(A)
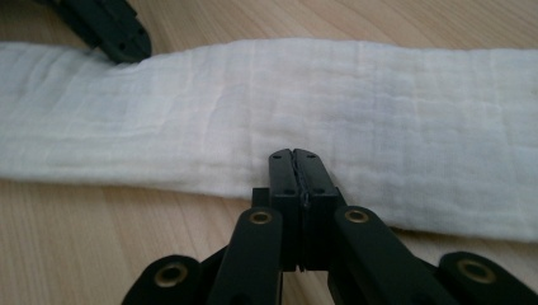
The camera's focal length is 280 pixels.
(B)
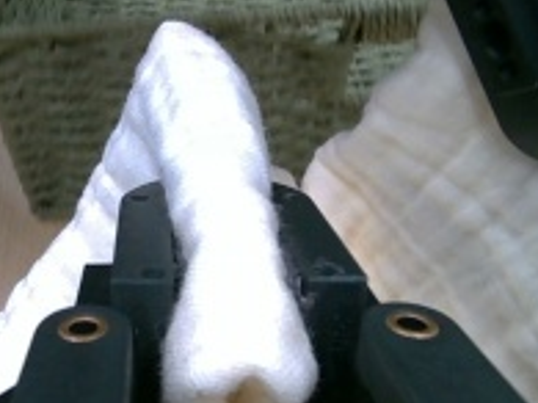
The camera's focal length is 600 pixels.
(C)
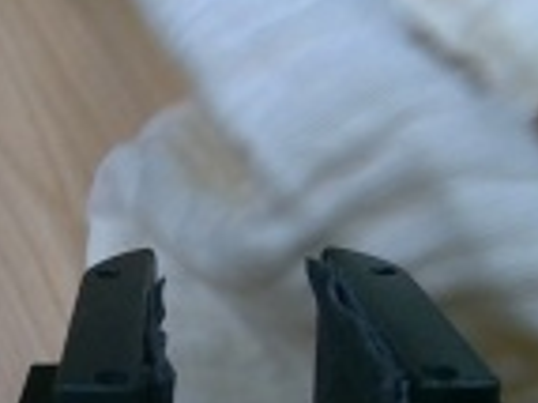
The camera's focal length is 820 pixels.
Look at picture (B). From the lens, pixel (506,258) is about 5.0 in away.
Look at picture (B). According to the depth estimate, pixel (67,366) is 2.3 in from the camera.
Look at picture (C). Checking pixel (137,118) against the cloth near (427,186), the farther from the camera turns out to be pixel (137,118).
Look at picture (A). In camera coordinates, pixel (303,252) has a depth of 3.0 in.
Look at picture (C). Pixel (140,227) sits 6.3 in from the camera.
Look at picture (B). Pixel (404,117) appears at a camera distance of 5.1 in.
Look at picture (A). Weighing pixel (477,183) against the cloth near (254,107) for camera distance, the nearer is pixel (477,183).
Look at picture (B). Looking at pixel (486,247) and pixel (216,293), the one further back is pixel (486,247).
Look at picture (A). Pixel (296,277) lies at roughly 4.0 in from the camera.
